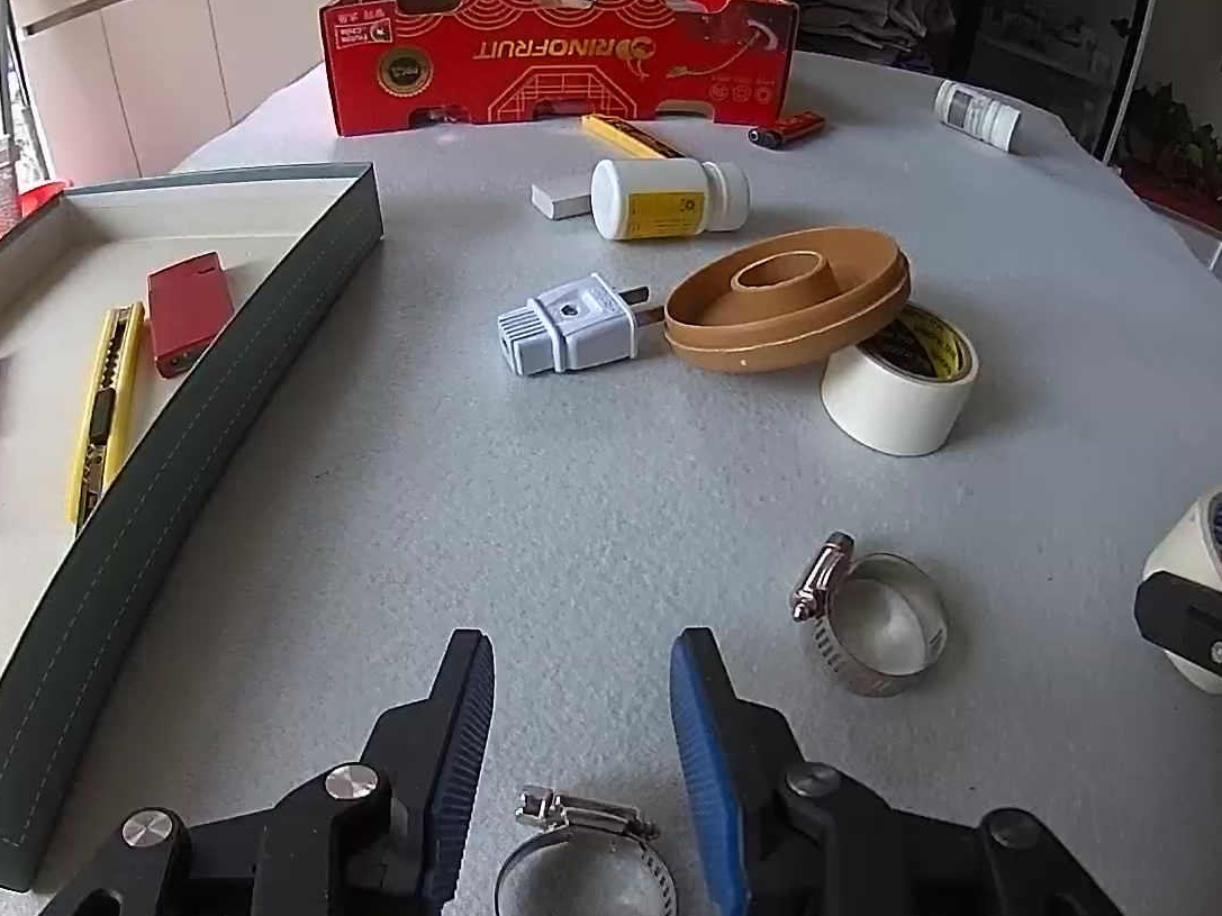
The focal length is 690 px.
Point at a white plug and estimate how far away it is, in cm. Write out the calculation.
Position in the image: (580, 326)
Endpoints: (502, 343), (642, 308)
Size in pixels = √((642 − 502)² + (343 − 308)²) = 144 px
Actual size ≈ 4.7 cm
Depth = focal length × actual size / size in pixels = 690 × 4.7 / 144 = 22.5 cm
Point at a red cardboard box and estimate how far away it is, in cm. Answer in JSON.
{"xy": [424, 42], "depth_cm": 34.3}
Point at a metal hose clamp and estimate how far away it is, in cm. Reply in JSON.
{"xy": [593, 915], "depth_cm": 11.8}
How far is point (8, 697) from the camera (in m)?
0.105
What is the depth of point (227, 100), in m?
1.121
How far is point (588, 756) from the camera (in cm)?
14.3
